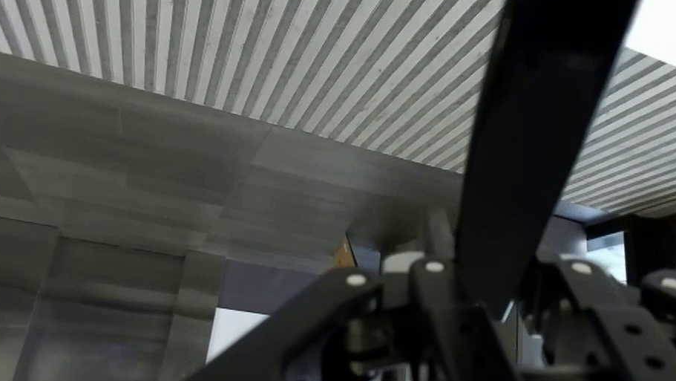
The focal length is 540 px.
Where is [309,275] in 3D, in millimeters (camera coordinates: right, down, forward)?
(-249, 766, 4965)

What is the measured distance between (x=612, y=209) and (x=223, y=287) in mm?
3279

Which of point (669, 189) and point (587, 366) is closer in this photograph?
point (587, 366)

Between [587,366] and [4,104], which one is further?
[4,104]

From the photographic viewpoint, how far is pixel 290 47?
1778 millimetres

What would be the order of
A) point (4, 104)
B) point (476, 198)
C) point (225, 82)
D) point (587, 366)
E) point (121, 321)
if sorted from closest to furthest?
point (587, 366)
point (476, 198)
point (225, 82)
point (4, 104)
point (121, 321)

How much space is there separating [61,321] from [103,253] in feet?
2.020

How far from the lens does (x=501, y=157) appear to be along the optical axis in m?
0.114

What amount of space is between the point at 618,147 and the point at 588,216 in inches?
35.58

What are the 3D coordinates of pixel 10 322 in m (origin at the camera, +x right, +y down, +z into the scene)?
(-2.474, 1.003, 4.348)

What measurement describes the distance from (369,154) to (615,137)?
103.9cm

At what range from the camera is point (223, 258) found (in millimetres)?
4948

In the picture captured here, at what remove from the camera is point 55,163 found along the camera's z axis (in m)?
3.071

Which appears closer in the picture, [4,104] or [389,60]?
[389,60]

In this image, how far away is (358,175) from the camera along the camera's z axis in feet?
8.957

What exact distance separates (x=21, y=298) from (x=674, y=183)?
4.545 meters

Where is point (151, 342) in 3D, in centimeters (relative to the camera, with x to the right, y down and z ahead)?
(-154.1, 125.8, 466.2)

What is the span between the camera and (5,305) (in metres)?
4.363

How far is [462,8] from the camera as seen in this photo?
58.83 inches

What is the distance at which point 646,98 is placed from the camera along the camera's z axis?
178.9 cm

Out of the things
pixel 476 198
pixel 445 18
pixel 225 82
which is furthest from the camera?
pixel 225 82

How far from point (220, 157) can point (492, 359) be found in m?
2.703

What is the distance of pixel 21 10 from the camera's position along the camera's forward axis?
69.24 inches
